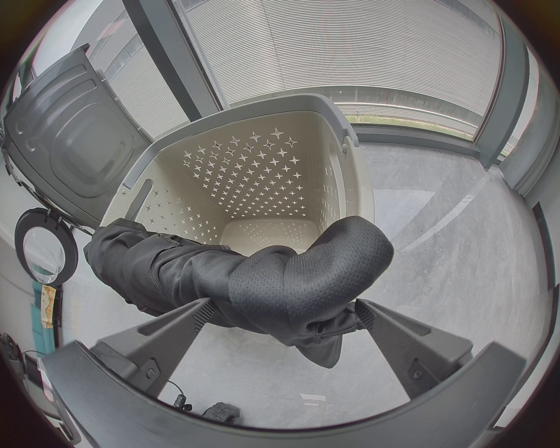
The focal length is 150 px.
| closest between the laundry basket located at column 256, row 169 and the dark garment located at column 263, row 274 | The dark garment |
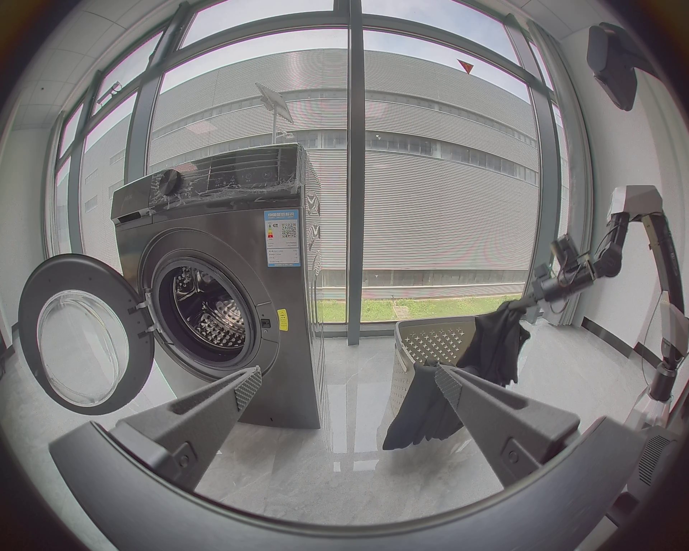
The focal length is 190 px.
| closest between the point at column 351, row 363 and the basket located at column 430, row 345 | The basket located at column 430, row 345 |
